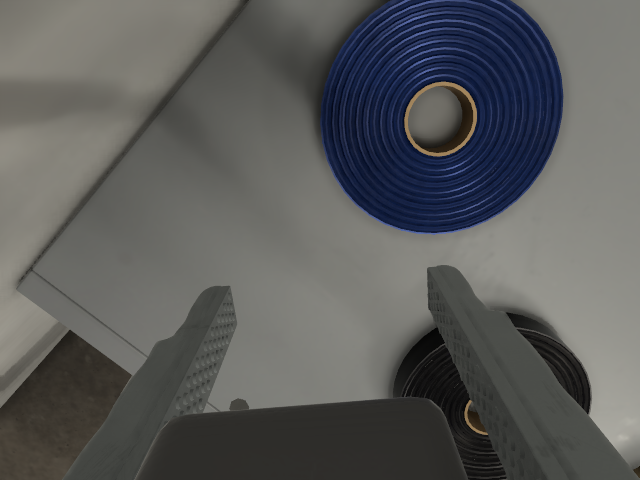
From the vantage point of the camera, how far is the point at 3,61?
0.12 m

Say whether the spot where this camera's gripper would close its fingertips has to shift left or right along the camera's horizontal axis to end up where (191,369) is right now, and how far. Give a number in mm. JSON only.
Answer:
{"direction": "left", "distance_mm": 38}

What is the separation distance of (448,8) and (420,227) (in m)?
0.12

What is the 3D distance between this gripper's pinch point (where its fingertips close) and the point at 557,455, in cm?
9.9

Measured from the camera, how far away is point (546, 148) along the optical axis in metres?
0.26

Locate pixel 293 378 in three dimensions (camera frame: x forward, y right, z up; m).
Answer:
(0.341, -0.020, -0.107)

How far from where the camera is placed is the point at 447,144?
279 mm

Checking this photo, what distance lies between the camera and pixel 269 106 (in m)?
0.28

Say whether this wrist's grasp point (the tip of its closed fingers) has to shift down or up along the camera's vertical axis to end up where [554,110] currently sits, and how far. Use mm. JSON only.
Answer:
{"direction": "up", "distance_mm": 96}

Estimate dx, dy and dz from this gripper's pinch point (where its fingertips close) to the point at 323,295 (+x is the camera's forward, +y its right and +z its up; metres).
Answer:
(0.151, -0.001, -0.019)

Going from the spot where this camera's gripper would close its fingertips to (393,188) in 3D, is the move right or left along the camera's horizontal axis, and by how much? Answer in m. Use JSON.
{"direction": "right", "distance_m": 0.041}

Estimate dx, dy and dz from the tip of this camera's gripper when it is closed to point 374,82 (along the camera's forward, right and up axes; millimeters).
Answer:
(84, 27, 111)

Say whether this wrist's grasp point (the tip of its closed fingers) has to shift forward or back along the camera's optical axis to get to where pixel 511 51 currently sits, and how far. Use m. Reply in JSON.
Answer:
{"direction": "forward", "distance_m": 0.078}

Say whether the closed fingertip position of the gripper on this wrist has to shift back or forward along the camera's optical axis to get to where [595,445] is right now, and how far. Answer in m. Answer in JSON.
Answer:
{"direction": "back", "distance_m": 0.089}

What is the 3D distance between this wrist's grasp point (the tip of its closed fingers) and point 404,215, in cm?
12.5

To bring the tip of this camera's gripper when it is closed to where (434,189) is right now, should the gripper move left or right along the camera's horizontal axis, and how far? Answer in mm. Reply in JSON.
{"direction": "right", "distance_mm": 66}

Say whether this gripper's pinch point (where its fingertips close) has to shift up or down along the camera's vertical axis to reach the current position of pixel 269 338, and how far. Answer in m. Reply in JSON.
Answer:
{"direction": "down", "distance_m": 0.052}

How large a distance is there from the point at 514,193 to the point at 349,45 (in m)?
0.13

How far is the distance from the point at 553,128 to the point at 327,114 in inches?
5.21

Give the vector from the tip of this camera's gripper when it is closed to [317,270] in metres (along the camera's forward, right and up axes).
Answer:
(0.145, -0.005, 0.000)
